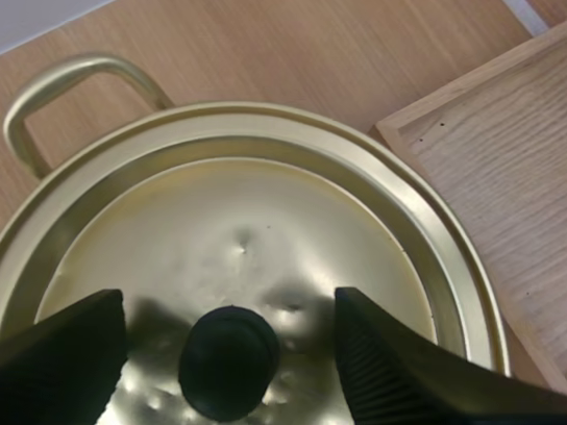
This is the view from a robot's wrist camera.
<question>Check: the surface at (417, 343) nearer than 10 cm to camera?</question>
<answer>Yes.</answer>
<question>Can you tell how far the lid near (245, 216) is from the camera? Round it.</question>
<answer>The depth is 14 cm.</answer>
<question>the depth at the surface at (87, 357)? Round it.</question>
<answer>Its depth is about 10 cm.</answer>
<question>how far away is the knob near (228, 364) from the camera in this shot
Round it.</question>
<answer>The knob near (228, 364) sits about 10 cm away.</answer>
<question>From this vantage point, how far off is the surface at (269, 149)? Round it.</question>
<answer>Somewhere near 15 cm.</answer>
<question>What is the distance between the camera and the surface at (161, 424)? Round it.</question>
<answer>Roughly 12 cm from the viewpoint.</answer>
